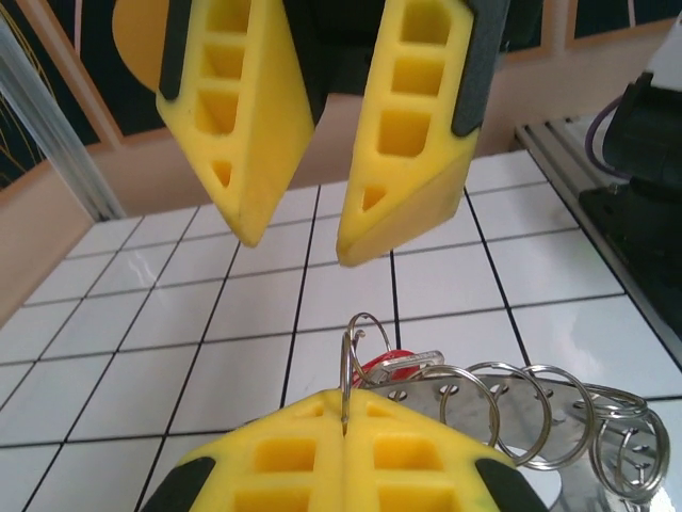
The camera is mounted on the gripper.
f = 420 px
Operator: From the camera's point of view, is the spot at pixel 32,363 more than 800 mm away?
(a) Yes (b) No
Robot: b
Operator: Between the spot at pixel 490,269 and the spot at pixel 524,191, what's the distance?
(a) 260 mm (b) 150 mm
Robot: b
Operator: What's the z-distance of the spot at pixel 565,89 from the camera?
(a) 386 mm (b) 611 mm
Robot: b
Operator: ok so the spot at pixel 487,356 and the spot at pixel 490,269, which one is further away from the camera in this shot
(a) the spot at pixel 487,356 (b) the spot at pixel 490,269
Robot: b
